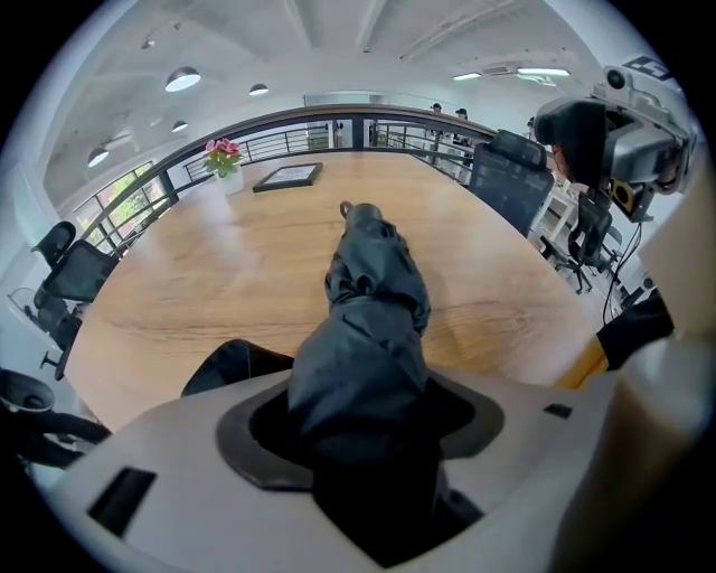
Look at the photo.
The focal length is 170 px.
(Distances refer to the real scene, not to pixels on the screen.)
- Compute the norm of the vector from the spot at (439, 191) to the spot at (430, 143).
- They're about 297.7 cm apart.
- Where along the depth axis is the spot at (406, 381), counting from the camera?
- I'd say 7.4 cm.
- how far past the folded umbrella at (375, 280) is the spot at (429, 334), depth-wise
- Close to 3.4 cm.
